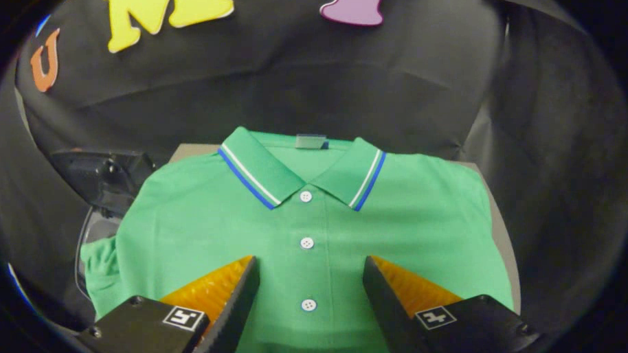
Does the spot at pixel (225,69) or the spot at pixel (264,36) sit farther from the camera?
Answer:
the spot at pixel (225,69)
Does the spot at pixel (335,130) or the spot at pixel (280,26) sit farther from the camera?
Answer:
the spot at pixel (335,130)
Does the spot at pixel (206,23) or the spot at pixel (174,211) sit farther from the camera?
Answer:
the spot at pixel (206,23)
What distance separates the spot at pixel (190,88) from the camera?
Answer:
around 464 millimeters
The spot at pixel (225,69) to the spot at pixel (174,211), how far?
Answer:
around 447 millimeters
